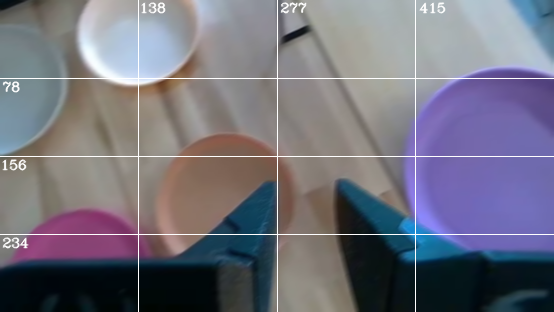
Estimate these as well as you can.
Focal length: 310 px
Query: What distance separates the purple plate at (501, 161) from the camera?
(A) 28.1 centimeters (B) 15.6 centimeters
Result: (A)
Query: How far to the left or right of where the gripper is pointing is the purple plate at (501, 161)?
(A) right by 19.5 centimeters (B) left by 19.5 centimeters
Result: (A)
